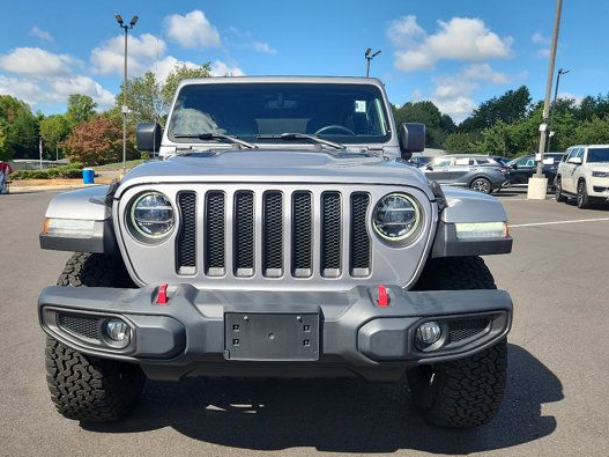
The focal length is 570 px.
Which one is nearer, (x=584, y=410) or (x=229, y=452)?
(x=229, y=452)

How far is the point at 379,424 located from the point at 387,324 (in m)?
1.05

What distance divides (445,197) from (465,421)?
1.11m

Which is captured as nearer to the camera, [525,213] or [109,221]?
[109,221]

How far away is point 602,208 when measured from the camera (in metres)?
16.3

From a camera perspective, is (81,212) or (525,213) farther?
(525,213)

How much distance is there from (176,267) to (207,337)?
415 millimetres

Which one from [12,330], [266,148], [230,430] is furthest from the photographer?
[12,330]

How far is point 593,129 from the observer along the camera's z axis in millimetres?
46998

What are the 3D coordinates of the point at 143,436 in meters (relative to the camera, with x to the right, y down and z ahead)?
(-0.81, 1.05, 2.83)

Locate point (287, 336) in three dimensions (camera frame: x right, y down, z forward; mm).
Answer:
(-68, 418, 2211)

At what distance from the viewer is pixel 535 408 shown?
3.26 metres

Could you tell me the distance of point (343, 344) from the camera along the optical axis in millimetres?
2228

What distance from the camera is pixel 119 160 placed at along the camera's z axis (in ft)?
210

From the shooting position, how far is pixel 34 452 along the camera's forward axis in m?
2.62

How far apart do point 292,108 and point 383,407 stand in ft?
6.77

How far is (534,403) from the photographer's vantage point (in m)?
3.34

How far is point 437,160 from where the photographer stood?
68.0ft

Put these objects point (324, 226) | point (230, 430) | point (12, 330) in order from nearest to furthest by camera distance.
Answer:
point (324, 226)
point (230, 430)
point (12, 330)

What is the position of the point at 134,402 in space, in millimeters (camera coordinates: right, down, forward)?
(-926, 945, 3059)

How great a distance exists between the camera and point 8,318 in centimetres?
483

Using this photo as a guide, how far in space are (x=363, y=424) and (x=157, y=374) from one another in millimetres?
1184

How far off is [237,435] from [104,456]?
644 millimetres
